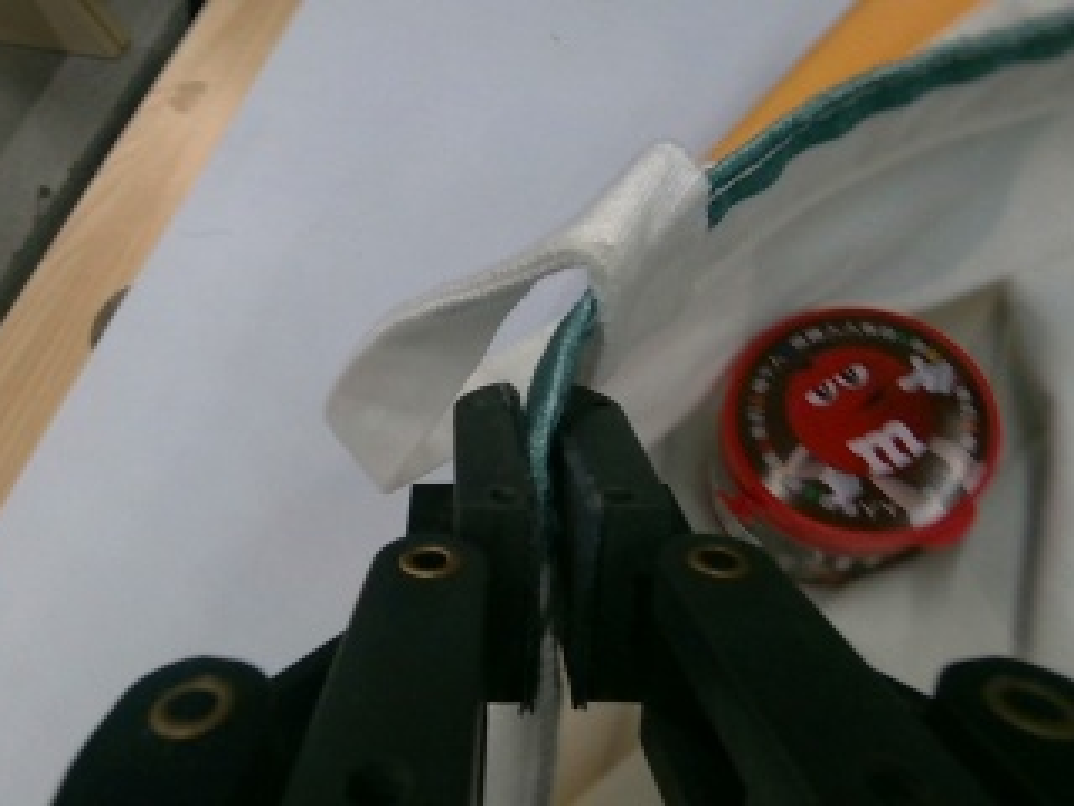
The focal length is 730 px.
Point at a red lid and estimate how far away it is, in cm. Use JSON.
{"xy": [857, 404], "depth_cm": 18.4}
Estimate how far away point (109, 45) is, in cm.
140.5
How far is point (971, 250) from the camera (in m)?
0.21
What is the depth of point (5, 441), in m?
0.38
